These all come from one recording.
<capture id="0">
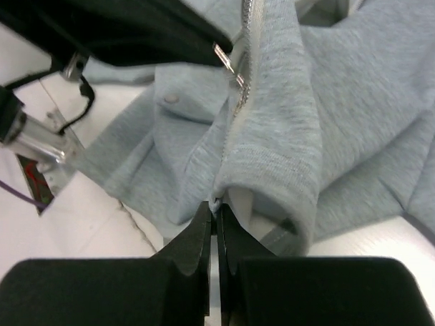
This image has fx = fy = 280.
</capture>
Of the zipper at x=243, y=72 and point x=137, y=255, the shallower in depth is the zipper at x=243, y=72.
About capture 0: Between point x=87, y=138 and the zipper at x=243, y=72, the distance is 43.0 centimetres.
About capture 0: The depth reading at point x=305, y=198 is 11.8 centimetres.
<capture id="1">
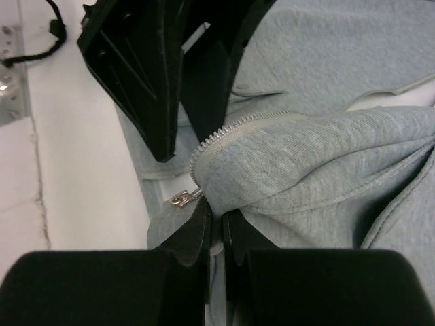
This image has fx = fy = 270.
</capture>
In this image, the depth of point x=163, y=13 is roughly 12.8 centimetres.
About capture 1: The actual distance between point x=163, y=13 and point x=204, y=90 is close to 6.9 centimetres.
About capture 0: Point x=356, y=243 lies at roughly 25.0 centimetres from the camera.
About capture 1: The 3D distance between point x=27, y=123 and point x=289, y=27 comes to 38.3 centimetres.
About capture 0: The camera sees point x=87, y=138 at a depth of 49.8 centimetres.
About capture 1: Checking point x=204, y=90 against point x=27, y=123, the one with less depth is point x=204, y=90.
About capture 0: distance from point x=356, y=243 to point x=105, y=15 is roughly 25.6 centimetres
